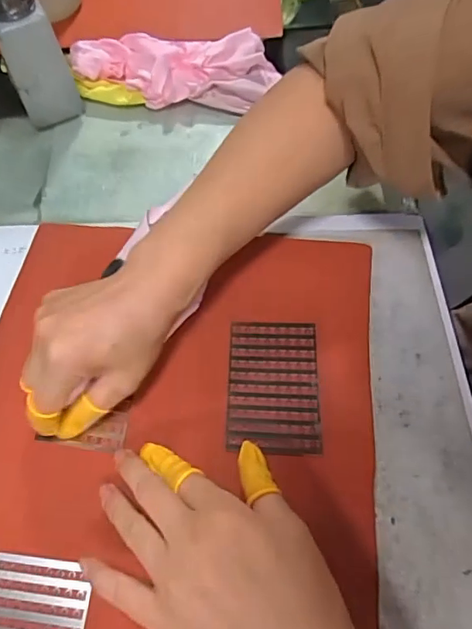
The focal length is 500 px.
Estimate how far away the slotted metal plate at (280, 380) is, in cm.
31.7
